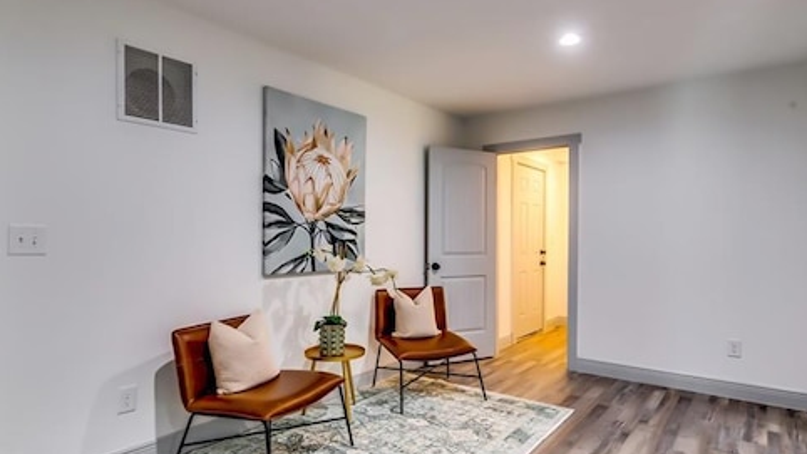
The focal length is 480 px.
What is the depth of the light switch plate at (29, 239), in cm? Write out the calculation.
Endpoints: (8, 239), (45, 239)
Physical size ≈ 16.0 cm
Apparent size = 45 − 8 = 37 px
Depth = focal length × physical size ÷ apparent size = 480 × 16.0 ÷ 37 = 207.6 cm
